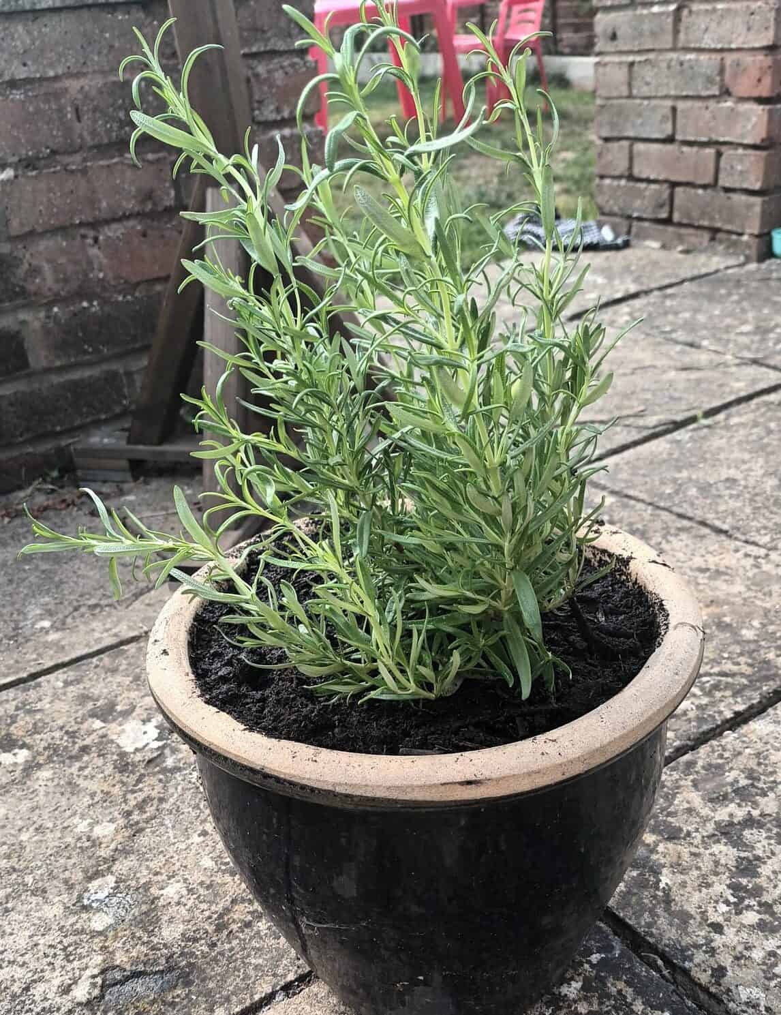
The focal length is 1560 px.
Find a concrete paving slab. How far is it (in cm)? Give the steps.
Position in the image: (725, 615)
Endpoints: (683, 506), (747, 709)
Size in the image = √((747 − 683)² + (709 − 506)²) = 213 px
Real size ≈ 19.8 cm
Depth = focal length × real size ÷ size in the image = 1560 × 19.8 ÷ 213 = 145.0 cm
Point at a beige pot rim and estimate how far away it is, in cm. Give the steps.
Position in the image: (448, 767)
Endpoints: (176, 726), (687, 690)
Size in the image = √((687 − 176)² + (726 − 690)²) = 512 px
Real size ≈ 30.5 cm
Depth = focal length × real size ÷ size in the image = 1560 × 30.5 ÷ 512 = 92.9 cm
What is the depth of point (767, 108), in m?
2.44
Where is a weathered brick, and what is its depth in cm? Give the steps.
Position in the image: (89, 328)
Endpoints: (25, 343), (156, 313)
Size in the image = √((156 − 25)² + (343 − 313)²) = 134 px
Real size ≈ 15.9 cm
Depth = focal length × real size ÷ size in the image = 1560 × 15.9 ÷ 134 = 185.1 cm
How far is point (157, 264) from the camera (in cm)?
187.4
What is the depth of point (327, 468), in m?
0.96
